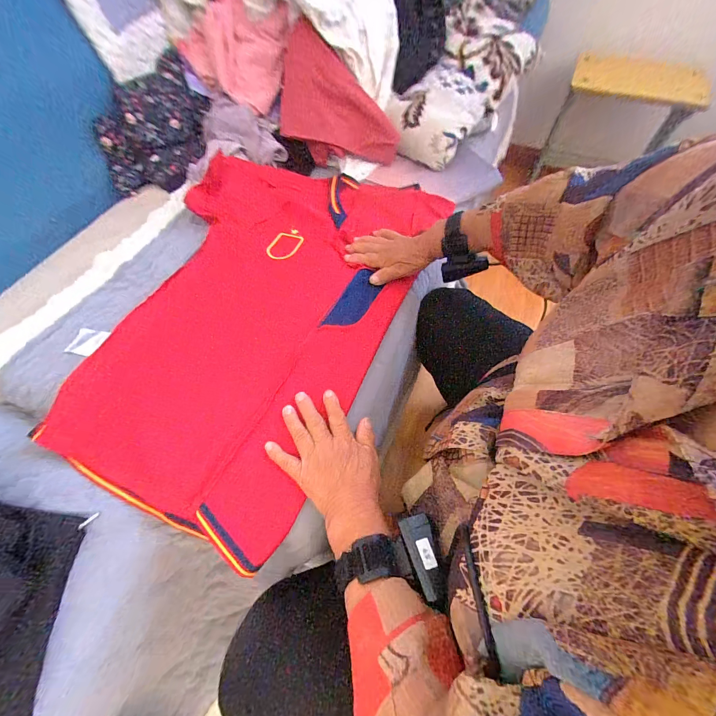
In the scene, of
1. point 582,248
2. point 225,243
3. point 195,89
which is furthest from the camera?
point 195,89

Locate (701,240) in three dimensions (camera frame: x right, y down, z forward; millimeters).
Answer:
(213, -73, 194)

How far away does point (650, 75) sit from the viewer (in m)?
0.87

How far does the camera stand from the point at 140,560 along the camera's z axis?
1.205 ft

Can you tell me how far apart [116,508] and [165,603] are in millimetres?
163

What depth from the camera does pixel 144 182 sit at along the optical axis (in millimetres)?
657

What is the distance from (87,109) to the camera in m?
0.57

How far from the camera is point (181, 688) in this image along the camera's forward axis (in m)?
0.47

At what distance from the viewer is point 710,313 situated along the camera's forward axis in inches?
5.26

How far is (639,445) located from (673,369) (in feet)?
0.13

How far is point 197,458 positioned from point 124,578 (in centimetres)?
14.6

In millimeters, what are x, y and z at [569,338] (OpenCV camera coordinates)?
(159, -14, 235)

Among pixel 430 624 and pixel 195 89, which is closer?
pixel 430 624

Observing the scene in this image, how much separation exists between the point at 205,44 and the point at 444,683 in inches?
41.07

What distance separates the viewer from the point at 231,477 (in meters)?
0.36

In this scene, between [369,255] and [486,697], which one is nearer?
[486,697]

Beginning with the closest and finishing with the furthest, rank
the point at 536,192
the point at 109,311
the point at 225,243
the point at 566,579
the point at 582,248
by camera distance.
the point at 566,579 < the point at 582,248 < the point at 536,192 < the point at 109,311 < the point at 225,243

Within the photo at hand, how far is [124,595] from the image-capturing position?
359 millimetres

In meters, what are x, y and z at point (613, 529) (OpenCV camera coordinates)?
(0.122, 0.082, 0.149)

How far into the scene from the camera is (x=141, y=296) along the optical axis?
19.28 inches

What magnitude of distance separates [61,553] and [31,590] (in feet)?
0.12

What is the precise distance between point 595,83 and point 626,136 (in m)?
0.33

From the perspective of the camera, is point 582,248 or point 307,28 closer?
point 582,248
